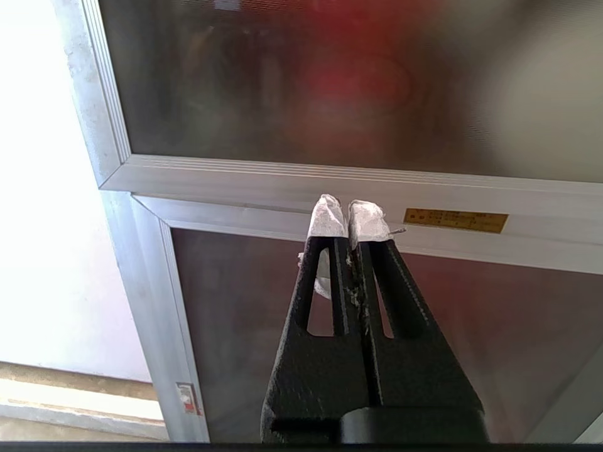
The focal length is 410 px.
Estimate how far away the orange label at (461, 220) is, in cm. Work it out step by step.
Physical size ≈ 9.0 cm
Opposite edges: (404, 217), (505, 224)
Apparent size = √((505 - 404)² + (224 - 217)²) = 101 px
Depth = focal length × physical size / apparent size = 410 × 9.0 / 101 = 36.5 cm
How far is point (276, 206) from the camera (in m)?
0.375
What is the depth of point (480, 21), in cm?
28.8
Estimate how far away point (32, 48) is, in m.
0.533
